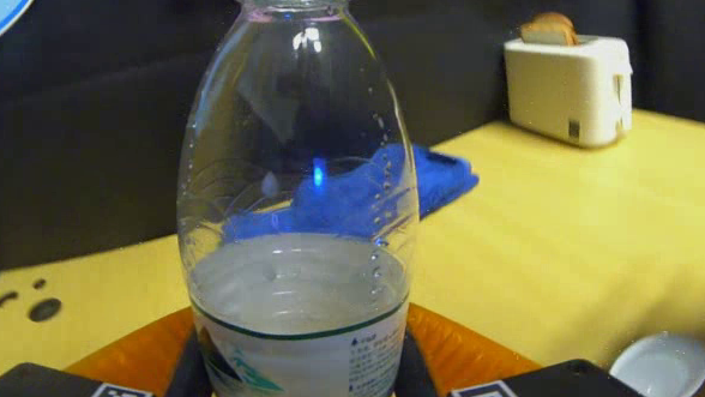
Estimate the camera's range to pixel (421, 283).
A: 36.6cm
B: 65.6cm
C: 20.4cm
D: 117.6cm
A
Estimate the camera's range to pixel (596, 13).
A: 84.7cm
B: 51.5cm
B
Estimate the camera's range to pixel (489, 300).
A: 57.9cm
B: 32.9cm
B
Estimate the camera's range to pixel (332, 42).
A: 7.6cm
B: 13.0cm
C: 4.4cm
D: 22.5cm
A
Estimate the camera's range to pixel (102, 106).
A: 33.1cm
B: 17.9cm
A
